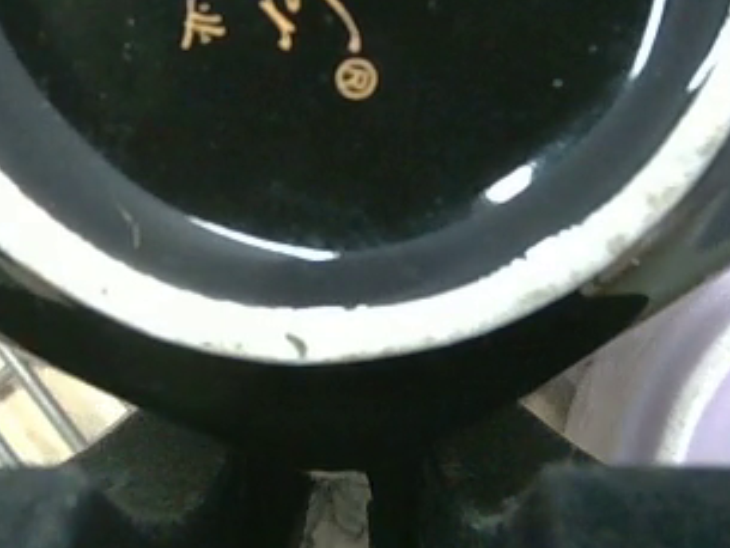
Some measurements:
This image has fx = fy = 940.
Query: Tell me the distance from the viewpoint to the surface at (x=305, y=29). Tell me briefly.
Result: In this image, the depth of the surface at (x=305, y=29) is roughly 7.2 cm.
Query: Give me the depth of the surface at (x=692, y=113). Tell me briefly.
Result: Relative to the camera, the surface at (x=692, y=113) sits at a depth of 6.8 cm.
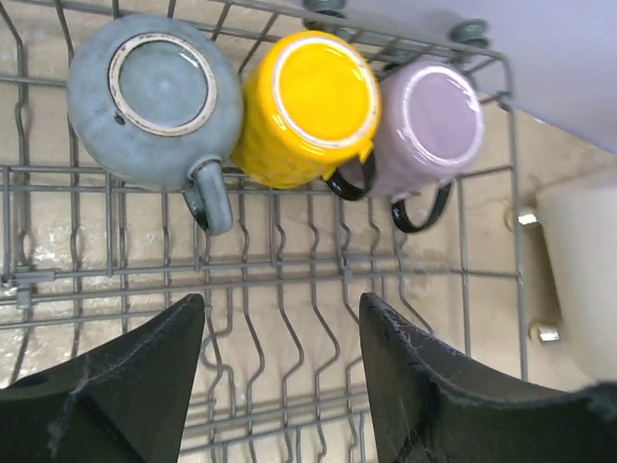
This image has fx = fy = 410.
Query: Tell me the distance from the viewpoint to the surface at (x=27, y=75). Tell me briefly.
Result: In this image, the depth of the surface at (x=27, y=75) is roughly 26.5 cm.
Query: Give me the depth of the surface at (x=187, y=439). Tell me briefly.
Result: Relative to the camera, the surface at (x=187, y=439) sits at a depth of 29.7 cm.
